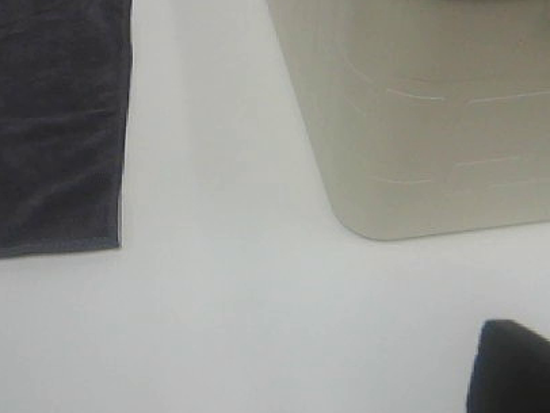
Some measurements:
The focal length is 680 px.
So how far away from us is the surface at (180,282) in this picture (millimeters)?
I'd estimate 406 mm.
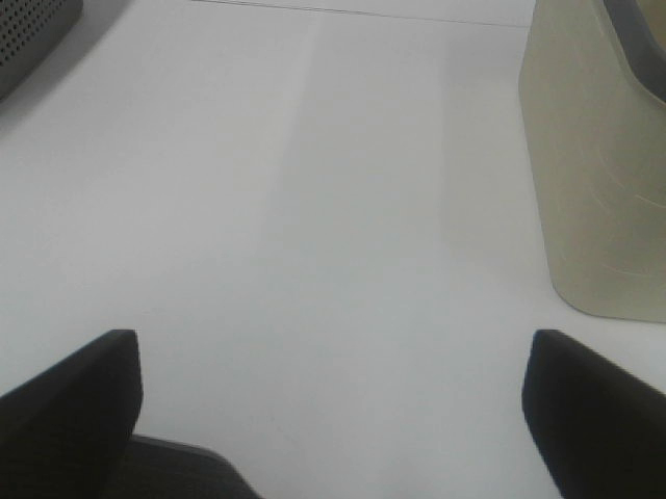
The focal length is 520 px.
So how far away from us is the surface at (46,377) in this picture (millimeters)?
I'd estimate 92 mm.
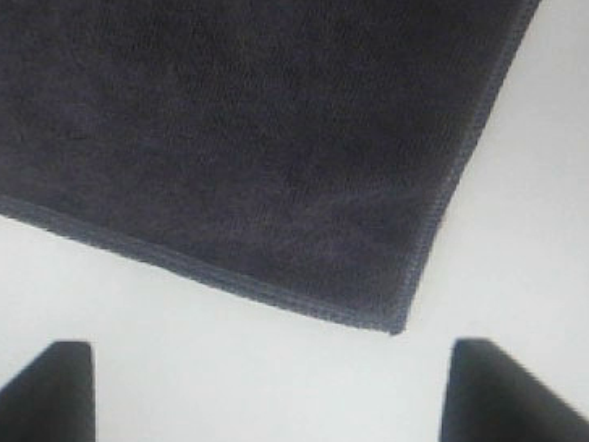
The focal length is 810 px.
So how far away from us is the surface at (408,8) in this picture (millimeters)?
I'd estimate 248 mm.
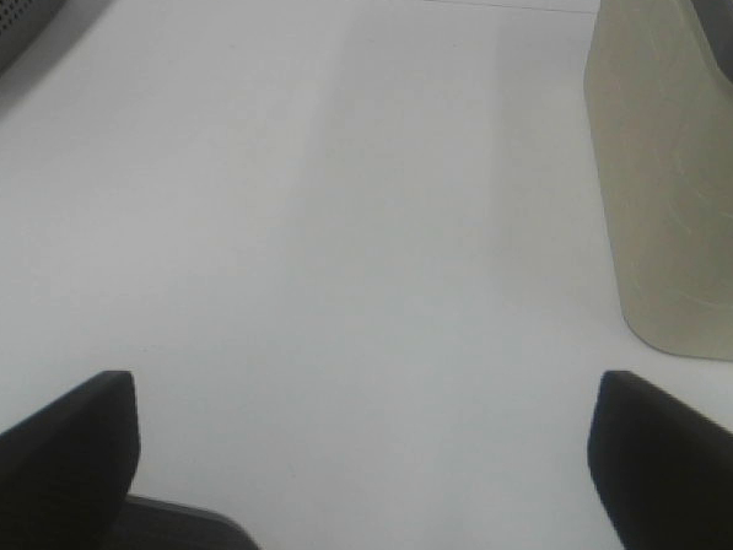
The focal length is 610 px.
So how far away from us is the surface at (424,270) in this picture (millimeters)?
I'd estimate 447 mm.
